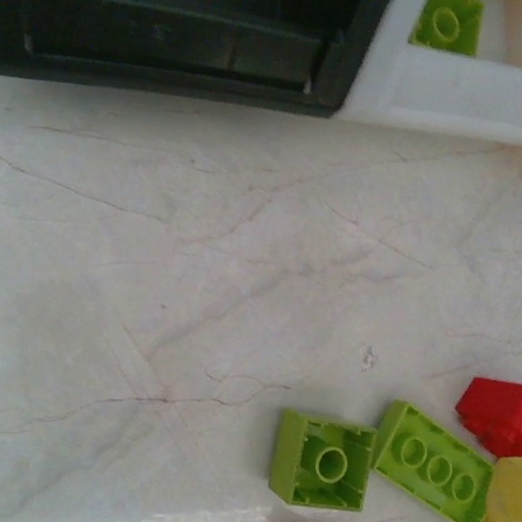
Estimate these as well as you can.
Q: Suppose a robot labels objects in order along a horizontal pass, and the long lime brick @ 432,464 gets a later label than the red brick @ 521,421. Did it start at the right or left?
A: Right.
Q: In the camera's view, which direction should the gripper travel to reach the long lime brick @ 432,464, right or left?
A: Right.
Q: Trimming a strip off just one side edge, which side, left or right, would you crop to cut out the square lime brick @ 324,461 but keep the red brick @ 521,421?
A: Left.
